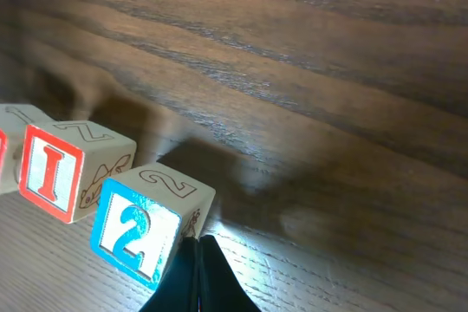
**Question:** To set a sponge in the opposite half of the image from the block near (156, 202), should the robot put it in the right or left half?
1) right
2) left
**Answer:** 1

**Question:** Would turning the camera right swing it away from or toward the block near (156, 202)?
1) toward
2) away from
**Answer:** 2

